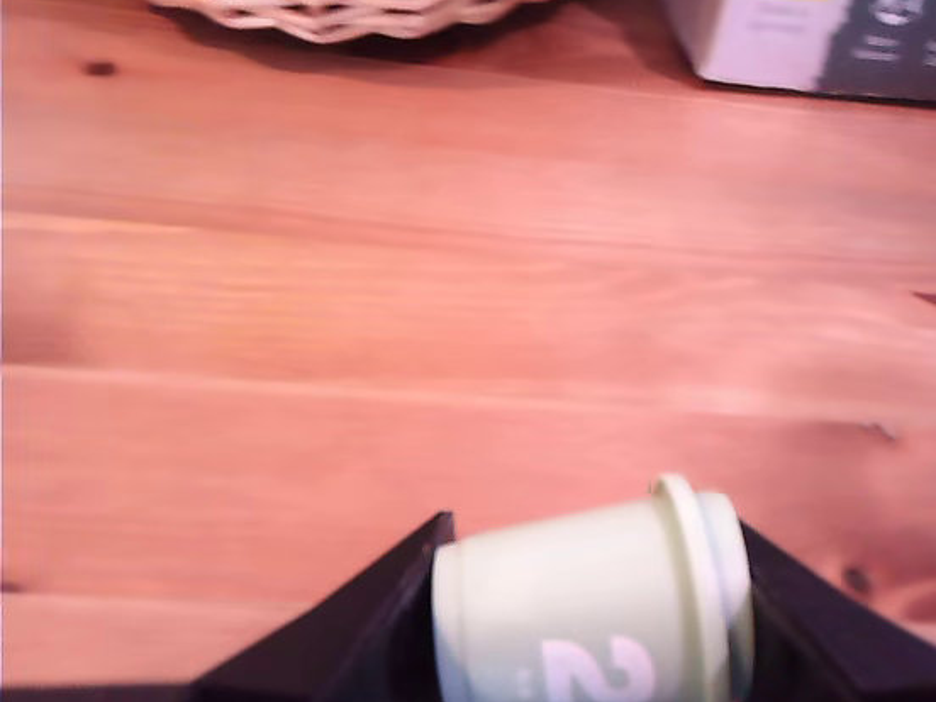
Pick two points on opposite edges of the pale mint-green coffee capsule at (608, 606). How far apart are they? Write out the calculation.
Physical size ≈ 4.3 cm
Endpoints: (431, 606), (752, 606)
Size in the image = 752 − 431 = 321 px
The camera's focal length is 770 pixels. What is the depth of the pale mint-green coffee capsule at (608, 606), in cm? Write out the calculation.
Distance = focal length × physical size / size in the image = 770 × 4.3 / 321 = 10.3 cm
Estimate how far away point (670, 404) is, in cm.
16.9
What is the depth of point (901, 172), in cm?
24.7
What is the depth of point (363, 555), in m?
0.14
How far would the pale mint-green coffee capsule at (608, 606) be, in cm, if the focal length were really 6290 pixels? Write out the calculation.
Distance = focal length × physical size / size in the image = 6290 × 4.3 / 321 = 84.3 cm
